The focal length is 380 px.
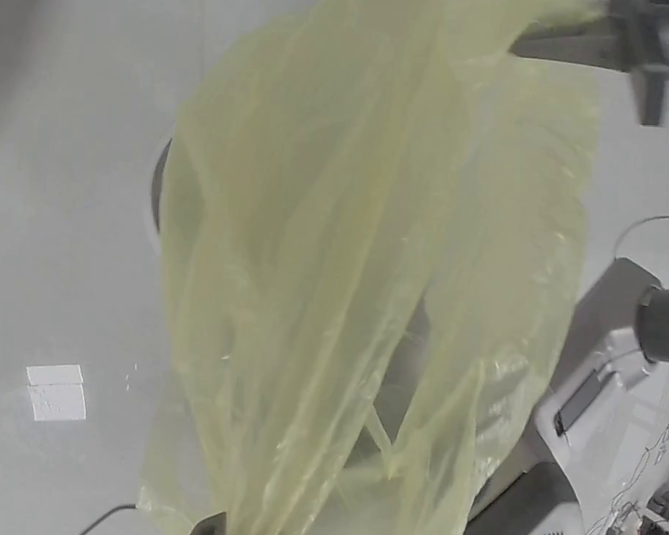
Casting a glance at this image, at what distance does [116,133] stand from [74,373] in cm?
42.3

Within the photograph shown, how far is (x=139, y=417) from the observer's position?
584mm

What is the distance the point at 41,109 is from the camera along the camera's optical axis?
48.1 cm

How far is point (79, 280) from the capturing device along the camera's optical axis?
0.525 m

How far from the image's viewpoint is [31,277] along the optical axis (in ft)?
1.596

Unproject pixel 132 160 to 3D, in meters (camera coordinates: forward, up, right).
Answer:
(0.558, 0.188, -0.320)

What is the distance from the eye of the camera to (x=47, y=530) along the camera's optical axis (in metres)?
0.493

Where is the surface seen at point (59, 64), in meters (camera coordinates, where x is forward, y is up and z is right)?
(0.488, 0.365, -0.426)

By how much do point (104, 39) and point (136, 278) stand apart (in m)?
0.424

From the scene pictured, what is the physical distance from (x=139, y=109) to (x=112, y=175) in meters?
0.122

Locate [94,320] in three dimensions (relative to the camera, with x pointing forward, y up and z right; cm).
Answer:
(53.9, -8.1, -39.5)

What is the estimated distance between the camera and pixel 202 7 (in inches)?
23.33

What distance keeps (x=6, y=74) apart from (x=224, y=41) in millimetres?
380

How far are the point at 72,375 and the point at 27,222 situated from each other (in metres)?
0.278

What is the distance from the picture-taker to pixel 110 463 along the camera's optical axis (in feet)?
1.824

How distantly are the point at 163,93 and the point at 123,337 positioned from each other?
0.428 m

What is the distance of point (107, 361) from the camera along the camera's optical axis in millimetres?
552

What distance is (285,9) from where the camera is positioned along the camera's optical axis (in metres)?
0.665
